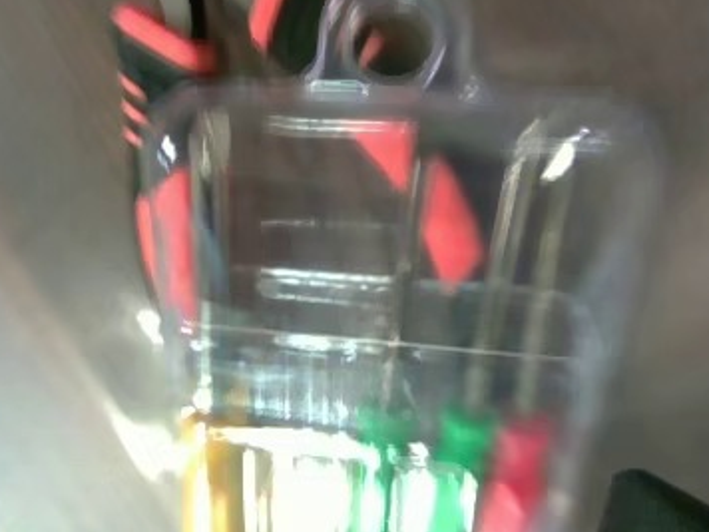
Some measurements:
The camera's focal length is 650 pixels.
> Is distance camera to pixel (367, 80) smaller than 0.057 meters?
No.
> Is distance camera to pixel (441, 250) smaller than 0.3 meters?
Yes.
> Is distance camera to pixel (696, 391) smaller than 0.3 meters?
Yes.
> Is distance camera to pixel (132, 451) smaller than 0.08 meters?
No.
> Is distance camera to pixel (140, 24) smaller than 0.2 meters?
Yes.
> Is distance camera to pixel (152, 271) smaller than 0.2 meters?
Yes.
